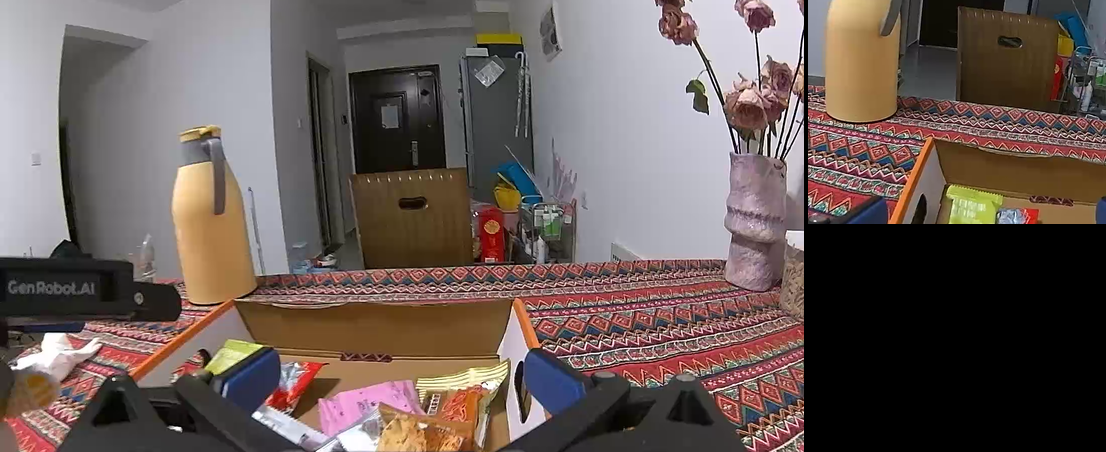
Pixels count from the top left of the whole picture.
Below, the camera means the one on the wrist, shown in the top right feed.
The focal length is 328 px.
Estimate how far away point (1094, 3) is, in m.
2.74
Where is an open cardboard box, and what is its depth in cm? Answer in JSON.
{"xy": [1045, 172], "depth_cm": 39.9}
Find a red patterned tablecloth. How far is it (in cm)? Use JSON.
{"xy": [999, 128], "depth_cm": 61.1}
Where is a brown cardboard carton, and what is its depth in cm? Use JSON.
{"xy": [1005, 54], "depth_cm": 118.1}
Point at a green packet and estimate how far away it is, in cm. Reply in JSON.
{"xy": [974, 211], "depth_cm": 30.2}
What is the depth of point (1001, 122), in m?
0.63
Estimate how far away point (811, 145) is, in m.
0.45
